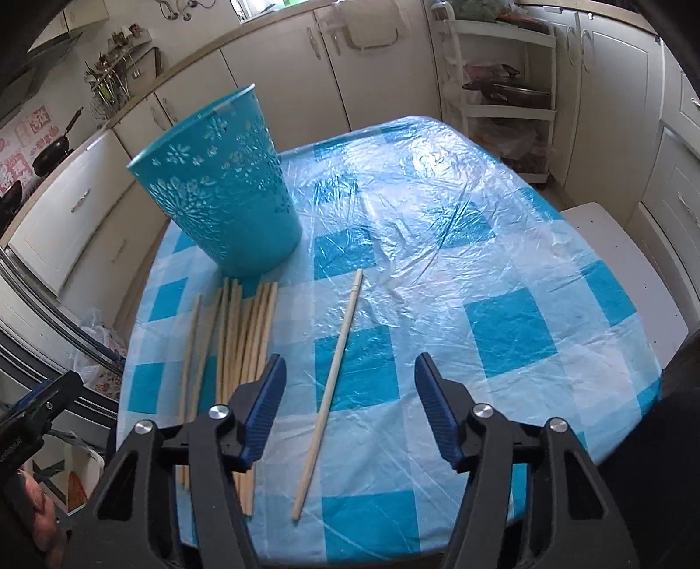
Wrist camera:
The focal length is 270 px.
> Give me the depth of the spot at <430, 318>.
Depth: 18.2 centimetres.
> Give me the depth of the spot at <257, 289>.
Depth: 24.0 centimetres.
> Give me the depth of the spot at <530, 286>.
Depth: 16.9 centimetres.
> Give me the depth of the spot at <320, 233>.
Depth: 26.7 centimetres.
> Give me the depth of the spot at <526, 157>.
Depth: 72.7 centimetres.
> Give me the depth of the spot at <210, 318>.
Depth: 23.7 centimetres.
